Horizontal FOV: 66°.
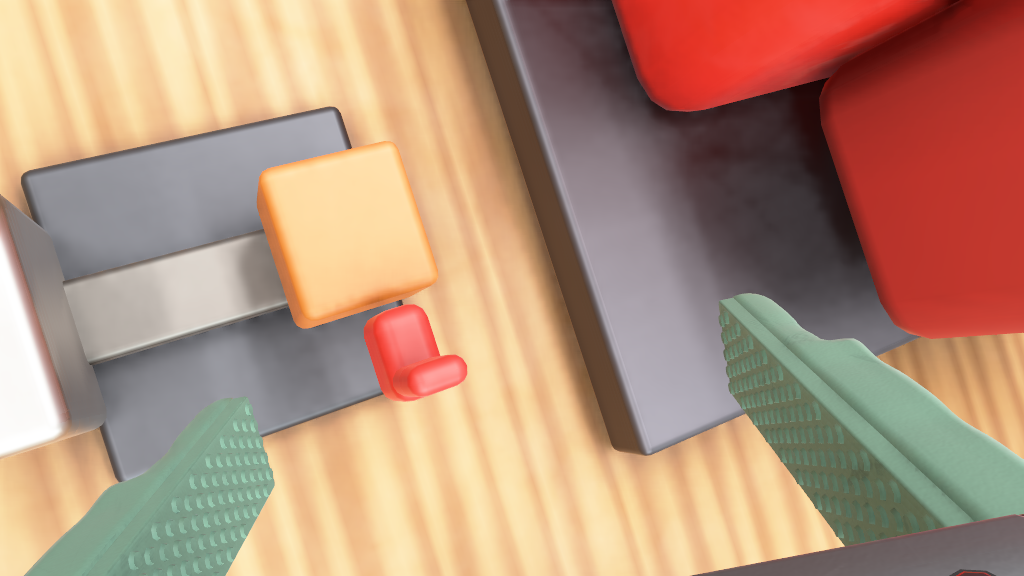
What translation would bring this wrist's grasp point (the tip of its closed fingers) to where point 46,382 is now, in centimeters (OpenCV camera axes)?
(-11.1, -0.1, 1.1)

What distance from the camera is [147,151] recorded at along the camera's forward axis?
270 mm

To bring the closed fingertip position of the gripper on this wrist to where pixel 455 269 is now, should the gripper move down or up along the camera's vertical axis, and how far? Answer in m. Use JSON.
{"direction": "up", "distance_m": 0.032}

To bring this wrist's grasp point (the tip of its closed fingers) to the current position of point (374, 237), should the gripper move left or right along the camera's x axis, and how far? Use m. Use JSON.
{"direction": "left", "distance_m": 0.037}

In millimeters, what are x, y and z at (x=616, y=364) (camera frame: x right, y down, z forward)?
(40, 29, 299)

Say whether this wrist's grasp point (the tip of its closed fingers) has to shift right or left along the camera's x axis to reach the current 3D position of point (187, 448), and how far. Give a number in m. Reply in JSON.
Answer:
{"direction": "left", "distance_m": 0.060}

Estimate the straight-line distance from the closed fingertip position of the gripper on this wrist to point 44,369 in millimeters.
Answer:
113

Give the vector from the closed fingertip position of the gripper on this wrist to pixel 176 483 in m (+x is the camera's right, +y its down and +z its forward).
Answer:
(-0.056, 0.011, -0.041)

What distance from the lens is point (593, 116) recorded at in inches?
12.08

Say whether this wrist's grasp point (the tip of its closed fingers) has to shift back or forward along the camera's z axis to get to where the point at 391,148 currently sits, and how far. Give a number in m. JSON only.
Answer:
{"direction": "forward", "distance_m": 0.060}

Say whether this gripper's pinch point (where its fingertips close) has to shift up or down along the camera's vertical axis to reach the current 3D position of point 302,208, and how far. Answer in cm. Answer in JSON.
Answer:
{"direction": "up", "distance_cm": 4.9}

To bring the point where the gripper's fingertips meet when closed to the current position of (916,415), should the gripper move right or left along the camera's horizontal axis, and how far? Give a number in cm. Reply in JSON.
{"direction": "right", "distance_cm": 6.2}

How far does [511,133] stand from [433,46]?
48 mm

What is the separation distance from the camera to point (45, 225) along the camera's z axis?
257 mm

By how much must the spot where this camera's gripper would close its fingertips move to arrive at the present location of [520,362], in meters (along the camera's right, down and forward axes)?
(0.008, 0.005, 0.133)

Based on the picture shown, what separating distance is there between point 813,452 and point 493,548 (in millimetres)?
197

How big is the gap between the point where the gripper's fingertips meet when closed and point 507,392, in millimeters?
130

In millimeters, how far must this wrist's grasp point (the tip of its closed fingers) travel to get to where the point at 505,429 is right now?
131

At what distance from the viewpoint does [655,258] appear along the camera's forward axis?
1.012 ft

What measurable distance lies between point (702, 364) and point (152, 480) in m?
0.218
